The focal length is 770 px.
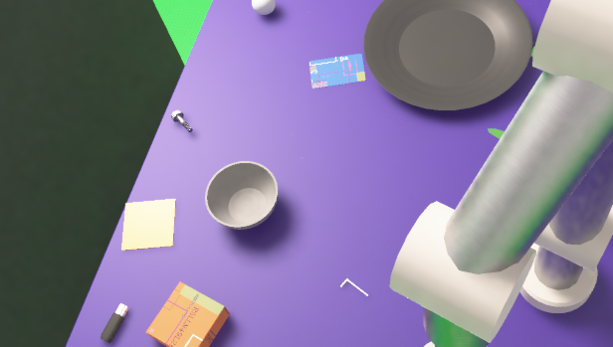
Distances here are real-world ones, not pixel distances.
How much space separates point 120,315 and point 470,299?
658 mm

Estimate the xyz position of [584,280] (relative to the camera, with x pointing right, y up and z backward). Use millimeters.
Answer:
(359, -139, -972)

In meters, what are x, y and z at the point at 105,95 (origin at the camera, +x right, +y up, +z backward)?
(-0.436, 0.169, -1.697)

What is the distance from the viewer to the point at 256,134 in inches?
47.04

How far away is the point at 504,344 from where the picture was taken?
984 millimetres

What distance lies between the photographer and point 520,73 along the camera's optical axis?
45.24 inches

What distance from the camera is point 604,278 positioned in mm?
1004

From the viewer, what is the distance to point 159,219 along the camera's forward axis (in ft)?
3.765

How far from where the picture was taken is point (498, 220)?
51.1 cm

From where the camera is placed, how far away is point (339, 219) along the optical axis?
110.5 cm

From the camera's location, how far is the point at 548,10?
42.4 centimetres

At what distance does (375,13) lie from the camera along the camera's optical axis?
1244mm

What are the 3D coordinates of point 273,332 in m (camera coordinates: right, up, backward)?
(-0.045, -0.216, -1.040)
